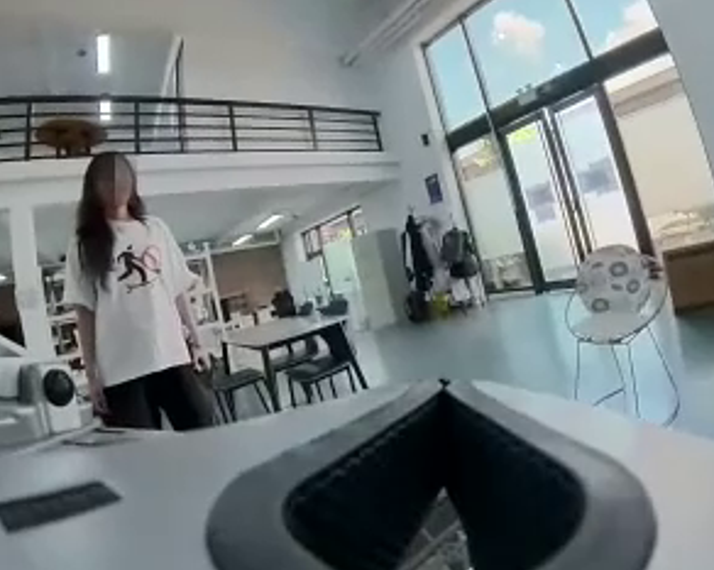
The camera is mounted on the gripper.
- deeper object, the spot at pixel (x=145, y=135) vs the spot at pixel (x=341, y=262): The spot at pixel (x=341, y=262)
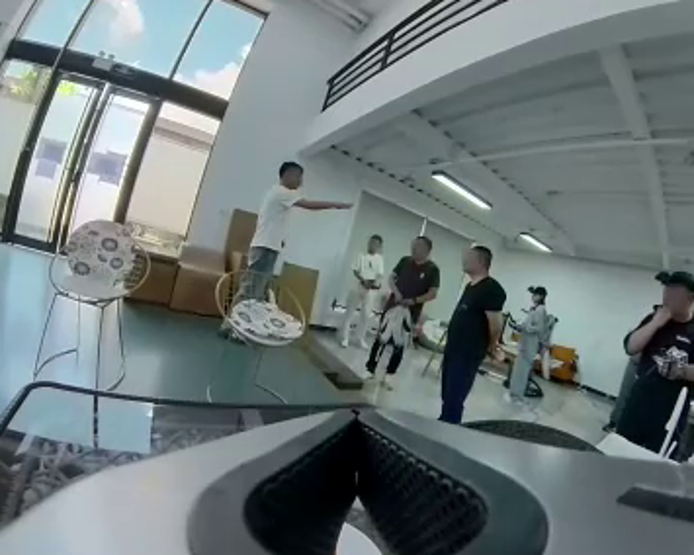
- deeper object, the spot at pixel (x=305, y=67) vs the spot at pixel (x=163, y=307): The spot at pixel (x=305, y=67)
